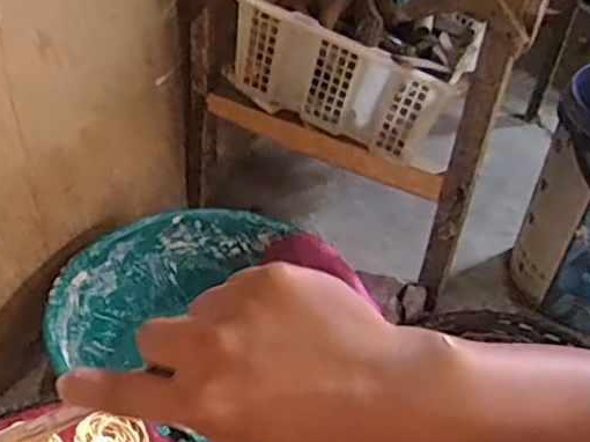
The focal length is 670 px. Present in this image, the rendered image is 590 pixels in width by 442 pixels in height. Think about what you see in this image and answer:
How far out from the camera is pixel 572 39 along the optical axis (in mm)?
1920

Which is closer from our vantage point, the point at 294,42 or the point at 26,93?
the point at 26,93

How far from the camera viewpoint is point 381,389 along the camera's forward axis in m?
0.269

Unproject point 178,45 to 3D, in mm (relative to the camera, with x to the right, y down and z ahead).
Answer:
(-194, -288, 1162)

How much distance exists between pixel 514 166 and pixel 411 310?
0.582 m

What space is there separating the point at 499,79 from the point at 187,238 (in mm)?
537

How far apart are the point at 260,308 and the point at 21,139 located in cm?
73.1

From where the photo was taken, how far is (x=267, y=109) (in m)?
1.148

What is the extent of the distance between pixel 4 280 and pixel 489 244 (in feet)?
3.010

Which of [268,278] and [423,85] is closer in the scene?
[268,278]

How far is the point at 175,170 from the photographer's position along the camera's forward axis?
1288 millimetres

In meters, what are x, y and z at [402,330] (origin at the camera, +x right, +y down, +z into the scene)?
(0.046, 0.048, 0.289)

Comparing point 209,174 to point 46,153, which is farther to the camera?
point 209,174

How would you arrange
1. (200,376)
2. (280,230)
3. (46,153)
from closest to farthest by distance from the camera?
1. (200,376)
2. (46,153)
3. (280,230)

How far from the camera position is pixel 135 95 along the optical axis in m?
1.115

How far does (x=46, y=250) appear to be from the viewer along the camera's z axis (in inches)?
39.72

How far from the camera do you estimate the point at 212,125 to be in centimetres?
124.1

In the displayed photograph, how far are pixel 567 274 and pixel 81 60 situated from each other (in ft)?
2.827

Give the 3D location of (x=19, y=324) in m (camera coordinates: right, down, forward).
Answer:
(-0.409, 0.154, 0.982)

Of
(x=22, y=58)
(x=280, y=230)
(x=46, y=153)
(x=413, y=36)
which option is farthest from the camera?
(x=413, y=36)

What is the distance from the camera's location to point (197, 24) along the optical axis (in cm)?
115.3

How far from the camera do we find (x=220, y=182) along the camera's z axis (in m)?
1.328

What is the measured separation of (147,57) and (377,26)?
377 mm
